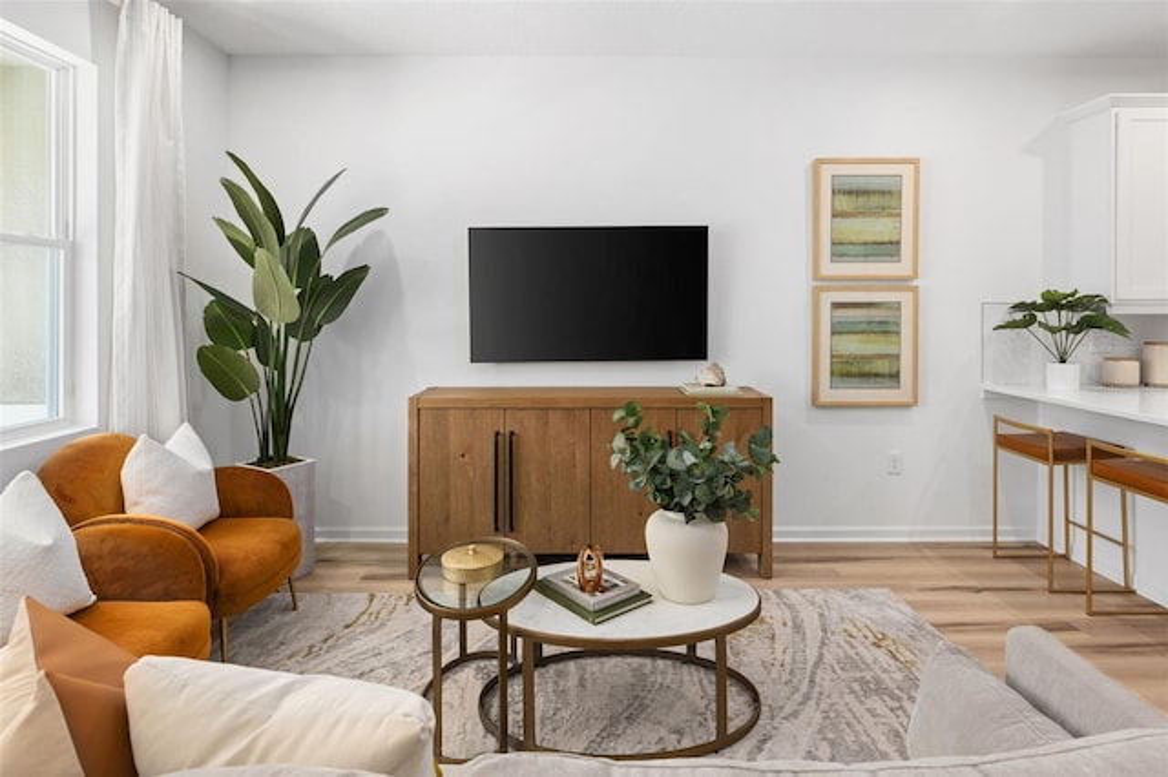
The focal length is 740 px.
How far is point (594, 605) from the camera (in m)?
2.156
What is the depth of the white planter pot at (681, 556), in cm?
218.8
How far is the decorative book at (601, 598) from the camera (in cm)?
220.3
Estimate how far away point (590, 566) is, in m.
2.203
